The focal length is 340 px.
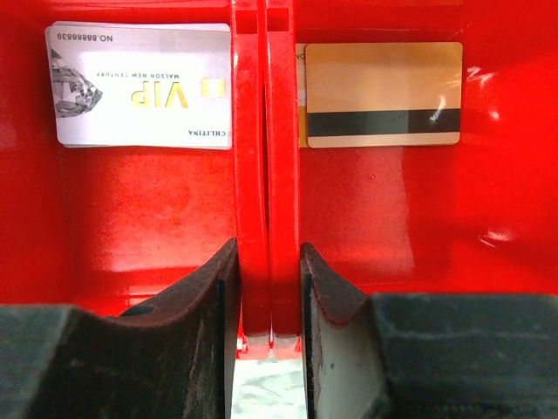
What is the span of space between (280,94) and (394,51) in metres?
0.102

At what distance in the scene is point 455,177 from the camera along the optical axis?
195mm

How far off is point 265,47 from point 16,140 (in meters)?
0.123

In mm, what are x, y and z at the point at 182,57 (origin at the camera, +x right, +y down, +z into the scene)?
(-49, -71, 162)

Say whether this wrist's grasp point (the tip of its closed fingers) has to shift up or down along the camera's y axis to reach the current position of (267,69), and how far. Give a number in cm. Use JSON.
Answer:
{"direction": "up", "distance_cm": 6.1}

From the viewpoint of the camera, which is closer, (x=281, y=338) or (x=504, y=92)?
(x=281, y=338)

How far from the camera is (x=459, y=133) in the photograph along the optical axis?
0.623 ft

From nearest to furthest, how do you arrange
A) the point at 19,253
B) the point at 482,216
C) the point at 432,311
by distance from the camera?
the point at 432,311, the point at 19,253, the point at 482,216

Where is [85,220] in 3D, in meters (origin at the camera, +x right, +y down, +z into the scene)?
(-0.109, 0.007, 0.185)

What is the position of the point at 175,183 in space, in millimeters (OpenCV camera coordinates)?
(-60, -13, 187)

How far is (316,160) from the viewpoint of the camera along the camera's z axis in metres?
0.189

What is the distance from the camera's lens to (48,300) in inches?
6.73

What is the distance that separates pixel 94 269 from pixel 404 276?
17.8 cm

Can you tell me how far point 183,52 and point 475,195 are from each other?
6.56 inches

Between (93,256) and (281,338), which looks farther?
(93,256)

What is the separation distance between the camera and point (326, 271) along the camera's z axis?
10.5 centimetres

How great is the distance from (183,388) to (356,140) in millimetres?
154

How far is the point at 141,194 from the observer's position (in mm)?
186

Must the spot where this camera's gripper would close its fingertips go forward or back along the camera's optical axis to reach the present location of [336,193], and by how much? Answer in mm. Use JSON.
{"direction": "forward", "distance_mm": 45}

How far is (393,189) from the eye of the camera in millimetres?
197

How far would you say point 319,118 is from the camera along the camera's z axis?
183 mm

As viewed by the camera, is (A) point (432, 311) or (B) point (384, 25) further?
(B) point (384, 25)

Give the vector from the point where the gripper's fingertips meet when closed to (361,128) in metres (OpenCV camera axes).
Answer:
(0.045, -0.060, 0.038)

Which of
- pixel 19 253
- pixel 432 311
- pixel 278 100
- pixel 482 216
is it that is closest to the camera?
pixel 432 311

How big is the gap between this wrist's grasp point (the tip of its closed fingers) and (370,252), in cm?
7.5

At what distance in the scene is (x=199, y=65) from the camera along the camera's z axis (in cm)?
16.3

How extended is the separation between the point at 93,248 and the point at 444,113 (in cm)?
20.7
